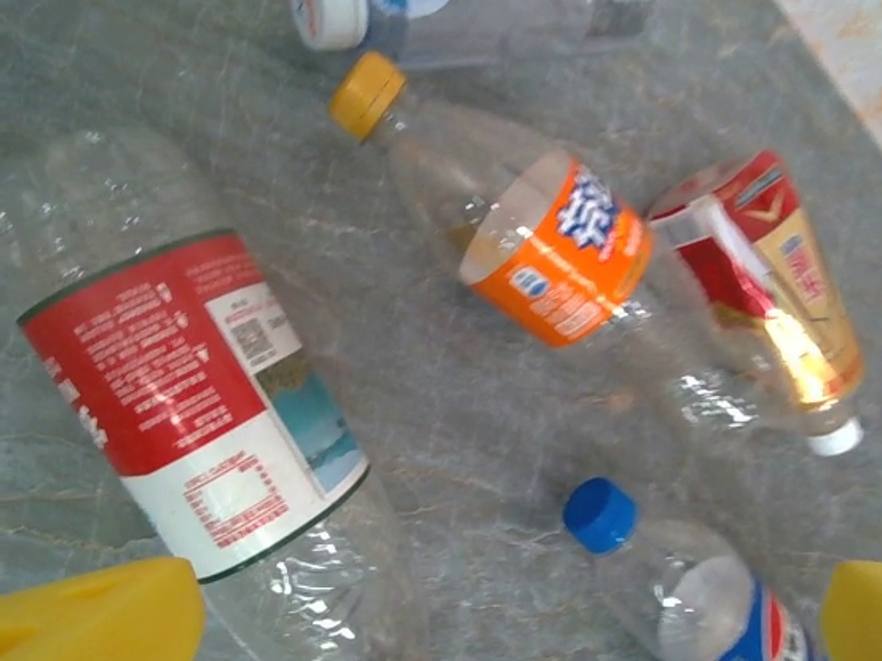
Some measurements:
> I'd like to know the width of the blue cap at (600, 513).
3.1 cm
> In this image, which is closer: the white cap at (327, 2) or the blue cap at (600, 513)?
The white cap
